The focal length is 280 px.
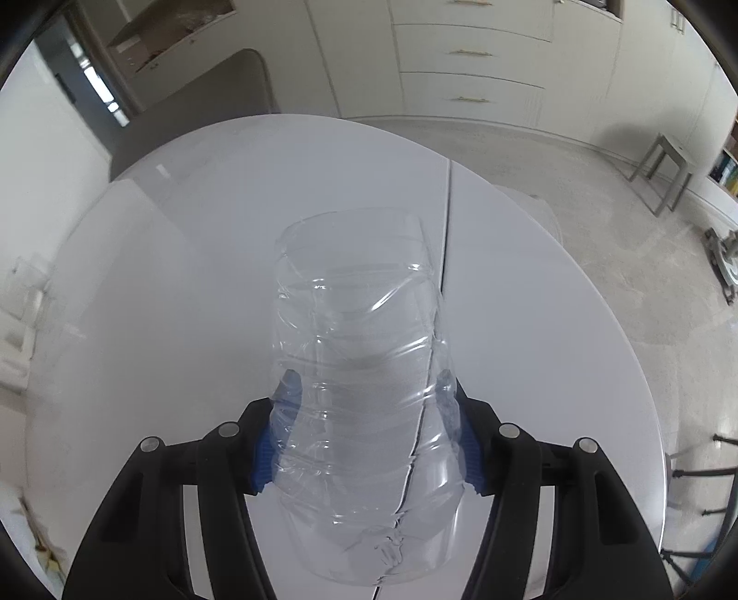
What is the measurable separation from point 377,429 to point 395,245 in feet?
0.35

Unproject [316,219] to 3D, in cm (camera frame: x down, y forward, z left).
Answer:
(-5.9, 19.1, 3.6)

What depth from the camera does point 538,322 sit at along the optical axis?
0.14 m

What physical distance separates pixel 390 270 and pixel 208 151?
0.30 metres

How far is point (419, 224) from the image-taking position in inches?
6.82

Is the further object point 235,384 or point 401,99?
point 401,99

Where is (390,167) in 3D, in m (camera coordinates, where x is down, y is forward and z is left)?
(-0.106, 0.202, -0.017)

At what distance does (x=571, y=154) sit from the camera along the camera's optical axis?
3.811 feet

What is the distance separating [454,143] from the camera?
50.72 inches

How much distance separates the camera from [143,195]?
0.28 meters

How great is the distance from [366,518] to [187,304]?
7.31 inches

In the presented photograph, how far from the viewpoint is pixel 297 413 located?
13.9 cm

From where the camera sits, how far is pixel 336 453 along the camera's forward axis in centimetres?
12.7

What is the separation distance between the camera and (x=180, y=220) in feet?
0.76

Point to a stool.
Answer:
[675,153]

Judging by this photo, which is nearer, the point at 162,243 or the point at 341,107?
the point at 162,243

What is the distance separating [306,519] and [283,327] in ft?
0.36

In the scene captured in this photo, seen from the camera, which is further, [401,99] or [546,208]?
[401,99]
